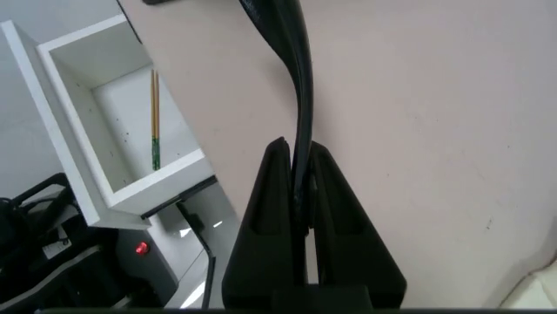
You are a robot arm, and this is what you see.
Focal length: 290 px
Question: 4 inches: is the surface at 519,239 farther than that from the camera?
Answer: yes

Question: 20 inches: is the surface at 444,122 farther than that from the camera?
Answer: no

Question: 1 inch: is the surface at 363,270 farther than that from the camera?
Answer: yes

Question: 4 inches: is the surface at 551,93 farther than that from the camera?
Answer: yes

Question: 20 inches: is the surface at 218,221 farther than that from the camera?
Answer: yes

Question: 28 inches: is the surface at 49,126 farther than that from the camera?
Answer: no

